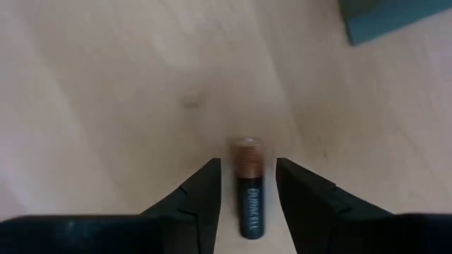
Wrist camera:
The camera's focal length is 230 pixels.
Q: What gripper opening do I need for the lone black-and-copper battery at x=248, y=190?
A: 0.012 metres
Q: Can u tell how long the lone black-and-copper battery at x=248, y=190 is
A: 0.049 metres
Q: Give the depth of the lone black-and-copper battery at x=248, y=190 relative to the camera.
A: 0.105 metres
